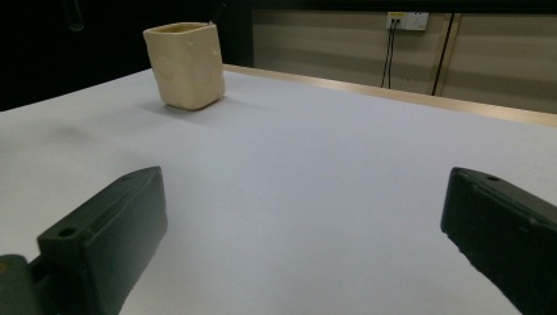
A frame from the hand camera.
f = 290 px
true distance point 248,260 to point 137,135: 0.25 m
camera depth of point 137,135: 0.36 m
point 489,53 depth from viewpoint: 1.19 m
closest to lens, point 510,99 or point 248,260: point 248,260
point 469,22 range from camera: 1.18 m
